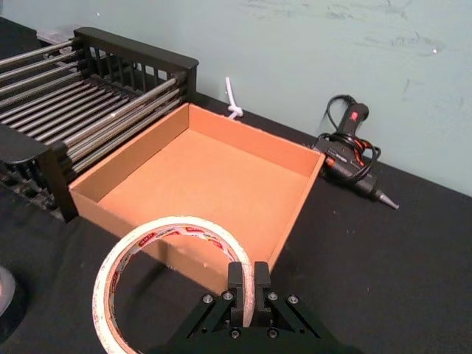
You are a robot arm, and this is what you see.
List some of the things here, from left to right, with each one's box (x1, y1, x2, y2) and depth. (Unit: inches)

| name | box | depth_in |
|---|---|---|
| black metal rack | [0, 27, 198, 221] | 16.1 |
| brown cardboard box | [70, 104, 324, 293] | 13.9 |
| white plastic hook | [226, 77, 243, 119] | 17.9 |
| black electric screwdriver | [315, 95, 399, 209] | 13.9 |

